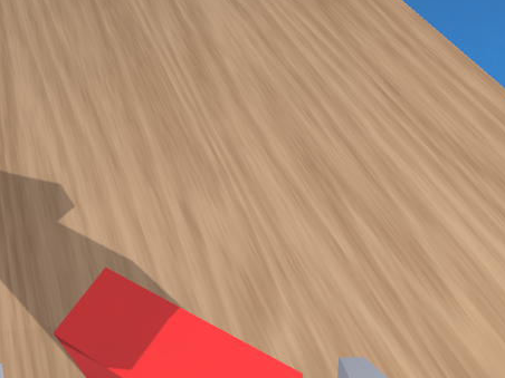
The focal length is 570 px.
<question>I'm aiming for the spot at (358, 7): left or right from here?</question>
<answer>Right!</answer>
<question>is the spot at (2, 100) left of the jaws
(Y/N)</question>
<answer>Y</answer>
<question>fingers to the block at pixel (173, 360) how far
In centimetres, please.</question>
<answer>Estimated at 3.9 cm.</answer>
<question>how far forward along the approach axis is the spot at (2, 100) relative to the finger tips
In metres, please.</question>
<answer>0.218 m or so.</answer>
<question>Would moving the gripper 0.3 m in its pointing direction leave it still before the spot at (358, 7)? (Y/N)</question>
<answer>N</answer>
